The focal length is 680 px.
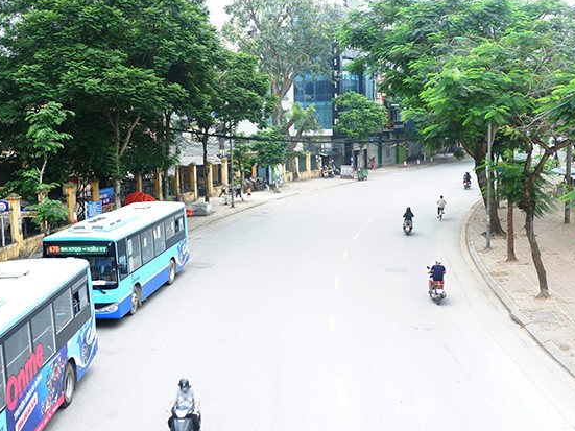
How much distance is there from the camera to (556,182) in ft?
162

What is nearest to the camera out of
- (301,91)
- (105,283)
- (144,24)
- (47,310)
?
(47,310)

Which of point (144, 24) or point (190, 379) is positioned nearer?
point (190, 379)

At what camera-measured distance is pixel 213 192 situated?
51140 millimetres

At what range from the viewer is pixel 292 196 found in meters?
51.8

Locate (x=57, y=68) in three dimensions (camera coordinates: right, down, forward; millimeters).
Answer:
(-9212, -5905, 26997)

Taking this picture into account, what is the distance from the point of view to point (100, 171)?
32000 mm

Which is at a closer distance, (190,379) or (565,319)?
(190,379)

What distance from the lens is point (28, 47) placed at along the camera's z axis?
27.7 meters

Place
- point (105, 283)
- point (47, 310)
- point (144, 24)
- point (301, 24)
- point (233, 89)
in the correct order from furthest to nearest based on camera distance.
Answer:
1. point (301, 24)
2. point (233, 89)
3. point (144, 24)
4. point (105, 283)
5. point (47, 310)

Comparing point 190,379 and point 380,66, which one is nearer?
point 190,379

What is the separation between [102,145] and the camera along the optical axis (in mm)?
30963

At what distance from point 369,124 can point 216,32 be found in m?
37.9

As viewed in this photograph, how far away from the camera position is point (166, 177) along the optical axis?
134ft

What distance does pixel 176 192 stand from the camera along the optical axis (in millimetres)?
44288

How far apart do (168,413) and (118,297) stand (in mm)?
6143

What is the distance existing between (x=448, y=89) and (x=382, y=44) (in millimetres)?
14640

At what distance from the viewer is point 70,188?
2916 centimetres

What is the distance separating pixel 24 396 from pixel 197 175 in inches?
1602

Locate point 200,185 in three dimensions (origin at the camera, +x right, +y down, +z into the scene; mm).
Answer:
(-6435, -2249, 50184)

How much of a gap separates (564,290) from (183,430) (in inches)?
558

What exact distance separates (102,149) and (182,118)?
11.6 m

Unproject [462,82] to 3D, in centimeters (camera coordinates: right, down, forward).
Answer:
(472, -357, 1835)
